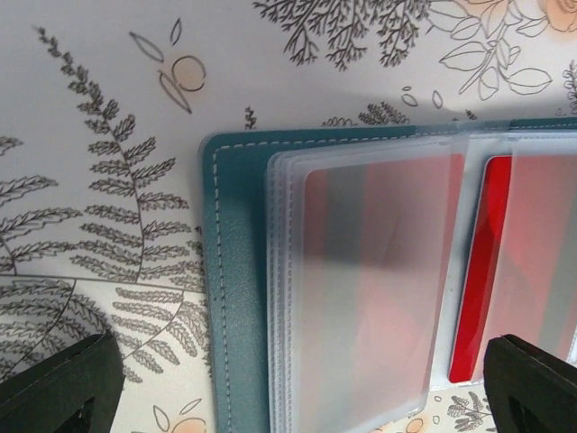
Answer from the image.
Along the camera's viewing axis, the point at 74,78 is 77 mm out.
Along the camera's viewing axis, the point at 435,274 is 117 mm out.
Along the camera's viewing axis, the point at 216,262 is 98 mm out.
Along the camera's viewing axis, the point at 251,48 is 89 mm out.
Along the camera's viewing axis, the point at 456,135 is 109 mm out.
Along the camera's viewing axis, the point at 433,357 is 134 mm out.
